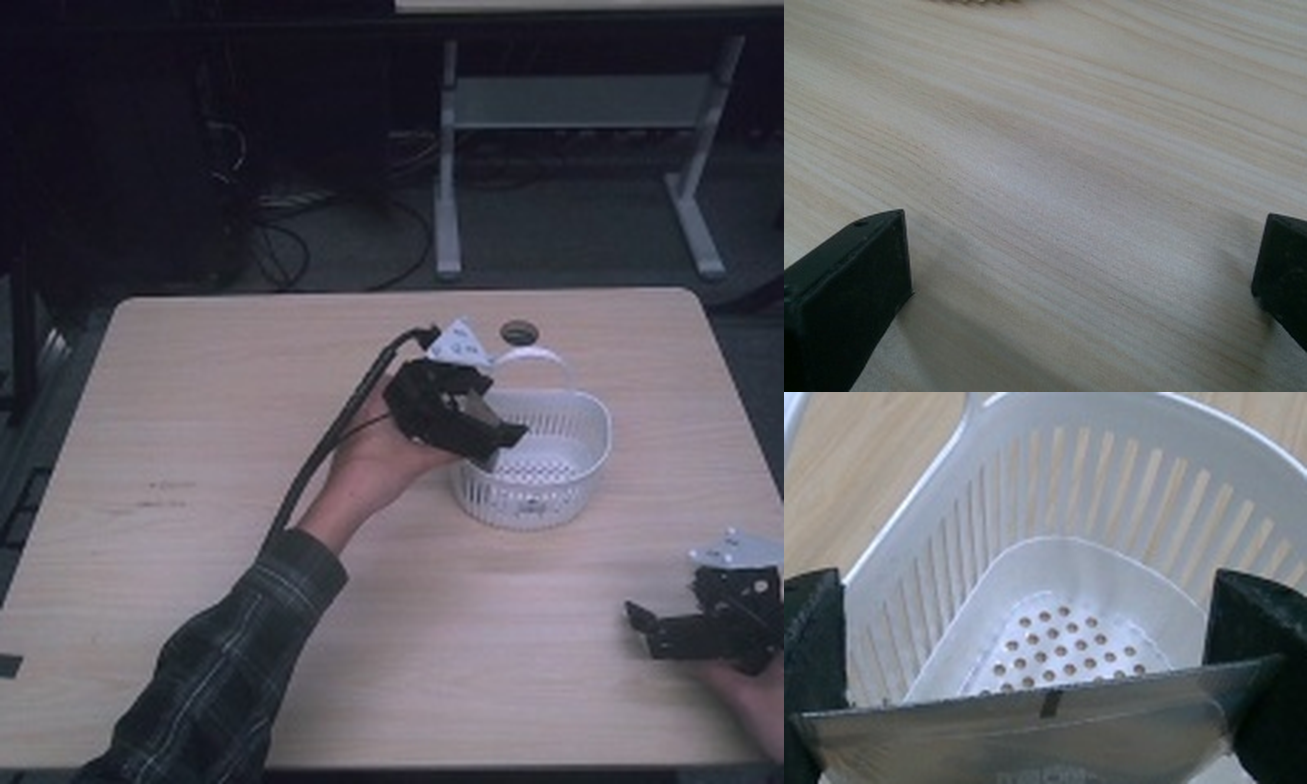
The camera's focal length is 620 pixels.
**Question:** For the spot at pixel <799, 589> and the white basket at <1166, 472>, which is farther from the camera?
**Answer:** I'd go with the white basket at <1166, 472>.

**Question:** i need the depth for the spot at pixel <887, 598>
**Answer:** Somewhere near 157 millimetres.

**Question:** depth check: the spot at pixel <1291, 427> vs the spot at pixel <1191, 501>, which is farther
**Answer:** It's the spot at pixel <1291, 427>.

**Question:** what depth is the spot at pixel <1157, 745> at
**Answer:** Around 75 millimetres.

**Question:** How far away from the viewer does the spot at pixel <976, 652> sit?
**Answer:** Depth: 234 millimetres.

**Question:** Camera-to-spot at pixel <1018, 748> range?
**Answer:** I'd say 71 millimetres.

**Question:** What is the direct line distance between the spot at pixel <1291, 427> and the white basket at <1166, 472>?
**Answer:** Around 173 millimetres, point to point.

